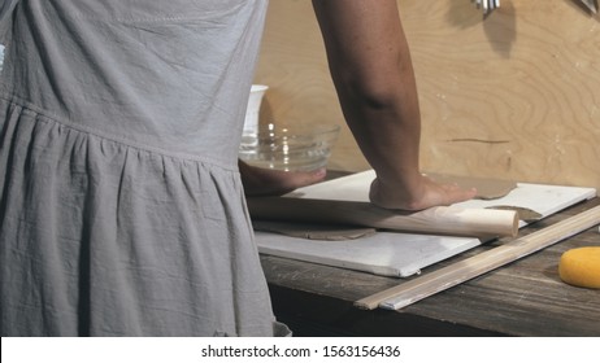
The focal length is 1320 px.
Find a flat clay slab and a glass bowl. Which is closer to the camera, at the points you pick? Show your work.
Flat clay slab: at (479, 183), depth ≈ 207.5 cm
Glass bowl: at (290, 147), depth ≈ 233.2 cm
Compare the depths: 207.5 < 233.2
Closer: flat clay slab
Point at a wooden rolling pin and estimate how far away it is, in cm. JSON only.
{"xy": [388, 218], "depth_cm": 182.3}
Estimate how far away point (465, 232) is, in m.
1.77
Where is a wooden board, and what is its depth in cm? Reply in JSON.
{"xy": [401, 241], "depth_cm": 178.2}
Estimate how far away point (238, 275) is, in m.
1.46
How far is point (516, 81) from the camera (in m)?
2.10
